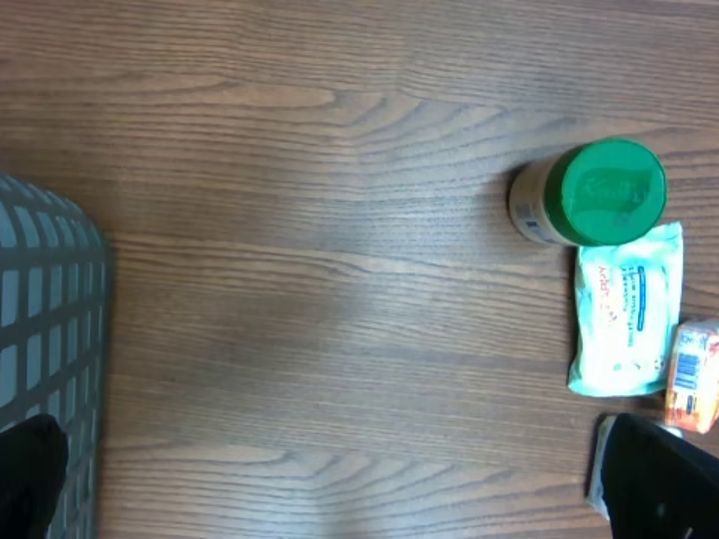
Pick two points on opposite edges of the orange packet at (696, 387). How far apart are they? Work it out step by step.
True span ≈ 8.2 cm
Edge pixels: (691, 430), (706, 320)
Span in the image = √((706 - 691)² + (430 - 320)²) = 111 px
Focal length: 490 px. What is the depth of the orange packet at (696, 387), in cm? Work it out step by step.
Distance = focal length × true span / span in the image = 490 × 8.2 / 111 = 36.2 cm
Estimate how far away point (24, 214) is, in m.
0.235
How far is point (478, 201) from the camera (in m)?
0.377
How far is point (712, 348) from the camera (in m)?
0.344
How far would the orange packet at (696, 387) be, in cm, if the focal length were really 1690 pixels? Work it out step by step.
Distance = focal length × true span / span in the image = 1690 × 8.2 / 111 = 124.8 cm
